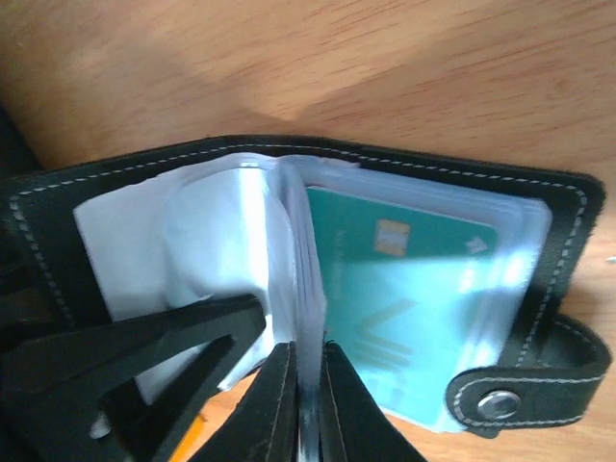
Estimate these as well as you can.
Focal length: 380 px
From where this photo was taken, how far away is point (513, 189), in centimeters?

About 9.1 cm.

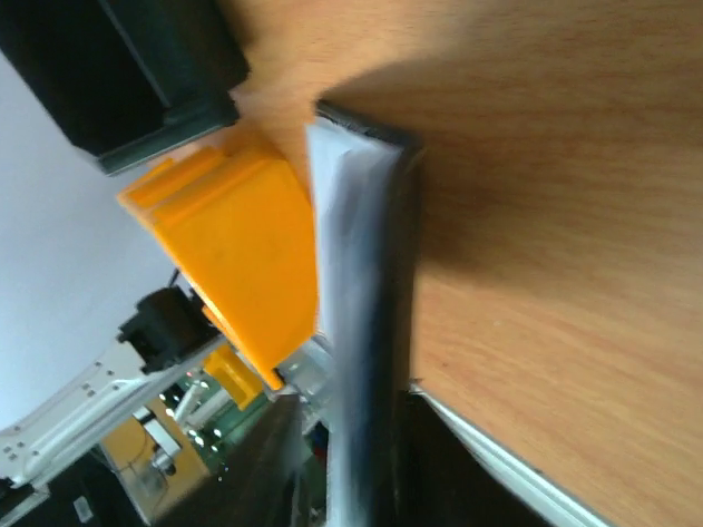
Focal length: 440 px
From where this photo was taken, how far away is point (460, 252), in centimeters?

About 16.3 cm.

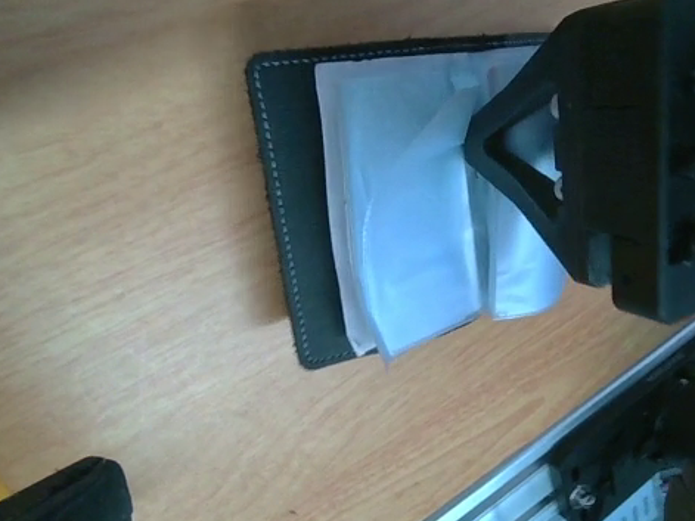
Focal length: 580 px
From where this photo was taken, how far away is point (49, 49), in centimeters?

About 17.2 cm.

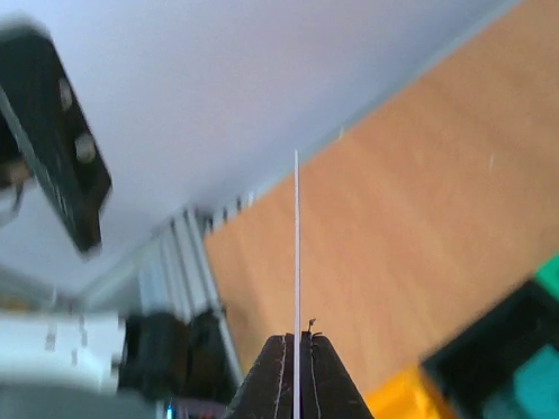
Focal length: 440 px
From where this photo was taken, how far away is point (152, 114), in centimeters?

About 64.2 cm.

